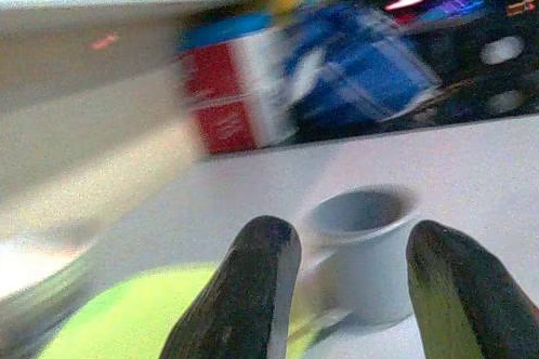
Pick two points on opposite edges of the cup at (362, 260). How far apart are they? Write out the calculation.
Real size ~ 9.7 cm
Edge pixels: (362, 187), (362, 322)
Size in pixels = 322 - 187 = 135 px
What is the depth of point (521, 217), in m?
0.39
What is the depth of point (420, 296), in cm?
9.5
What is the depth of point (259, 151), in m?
0.80
